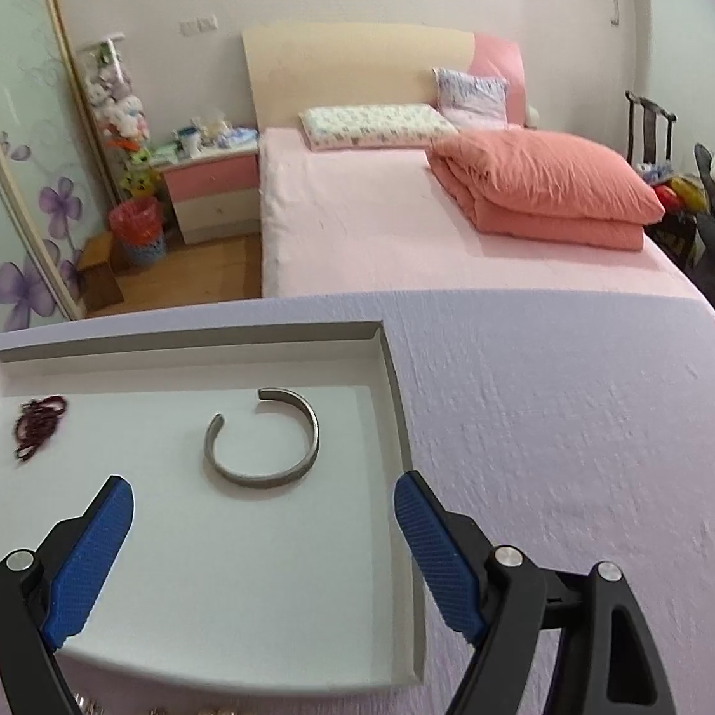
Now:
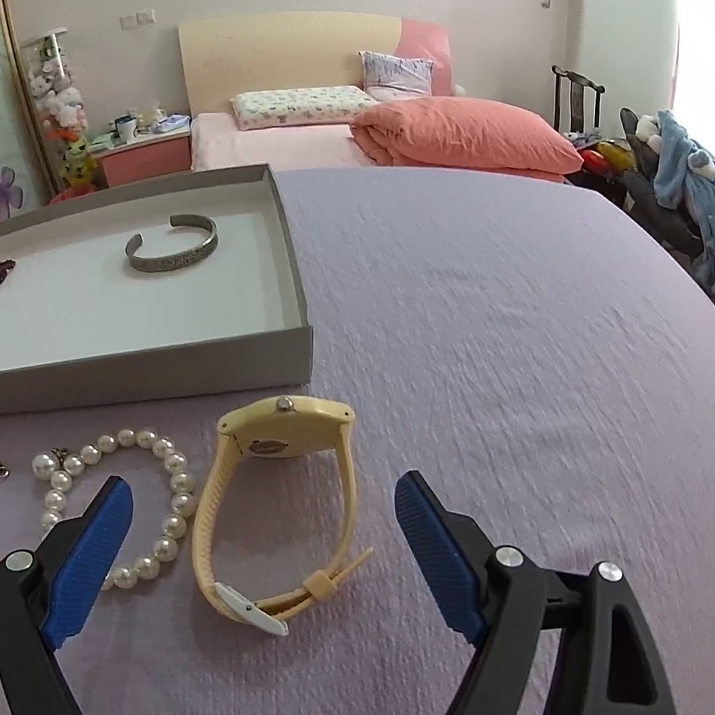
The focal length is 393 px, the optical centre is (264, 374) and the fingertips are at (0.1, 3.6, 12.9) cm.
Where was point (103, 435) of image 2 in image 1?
[202, 710]
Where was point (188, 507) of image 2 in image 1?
out of view
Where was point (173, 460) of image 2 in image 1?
out of view
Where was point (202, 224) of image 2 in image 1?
[298, 405]
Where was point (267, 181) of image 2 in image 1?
[378, 343]
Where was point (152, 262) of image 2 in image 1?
[241, 473]
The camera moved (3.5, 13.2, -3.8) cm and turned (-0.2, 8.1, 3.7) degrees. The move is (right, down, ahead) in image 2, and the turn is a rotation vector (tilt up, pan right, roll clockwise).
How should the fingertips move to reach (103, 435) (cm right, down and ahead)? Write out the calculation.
Same point in image 1: (202, 710)
Lens distortion: too large to triangulate
Depth ≈ 16.0 cm
Right of the camera ≈ -7.1 cm
Down from the camera ≈ 2.7 cm
Offset = (right, down, depth) − fingertips = (-7.1, 2.7, 16.0) − (0.1, 3.6, 12.9) = (-7.2, -0.9, 3.1) cm
Would the fingertips close on that exact spot? no
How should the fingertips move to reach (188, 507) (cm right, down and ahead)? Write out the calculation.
Same point in image 1: out of view, so can't triangulate
Depth ≈ 14.0 cm
Right of the camera ≈ -2.8 cm
Down from the camera ≈ 5.0 cm
Offset = (right, down, depth) − fingertips = (-2.8, 5.0, 14.0) − (0.1, 3.6, 12.9) = (-2.9, 1.4, 1.1) cm
Would the fingertips close on that exact spot? maybe
